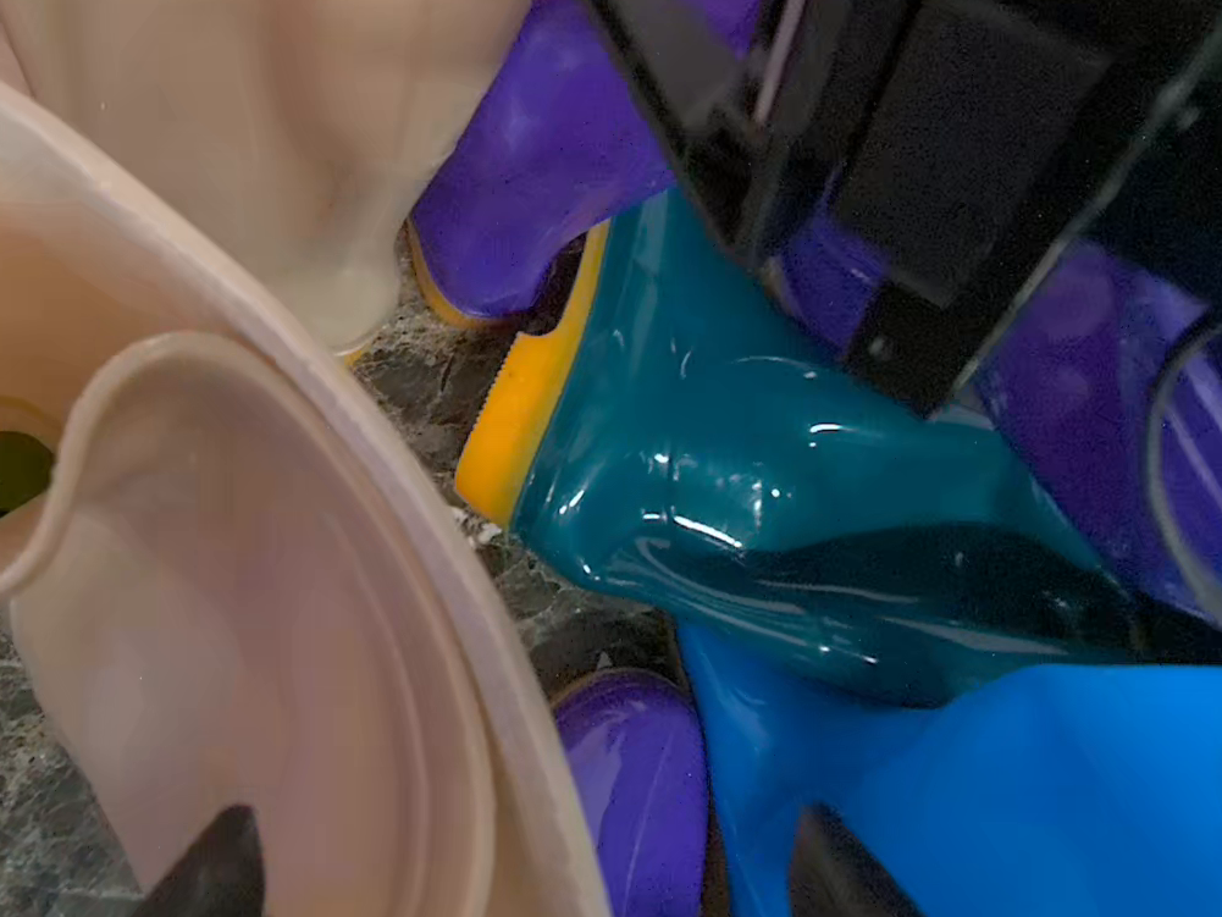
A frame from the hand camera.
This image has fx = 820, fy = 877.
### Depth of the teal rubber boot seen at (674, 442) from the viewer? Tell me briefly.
That's 32.0 cm.

